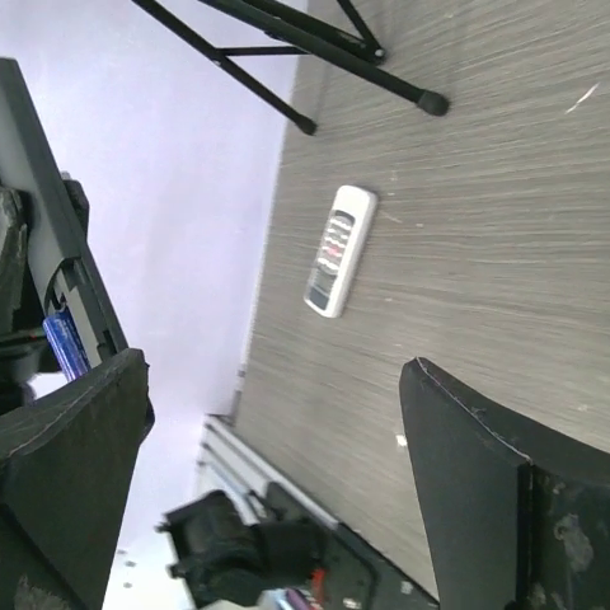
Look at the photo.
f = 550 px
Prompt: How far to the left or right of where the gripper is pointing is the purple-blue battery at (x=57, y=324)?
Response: 3 in left

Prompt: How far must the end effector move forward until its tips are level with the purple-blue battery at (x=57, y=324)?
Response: Around 1 in

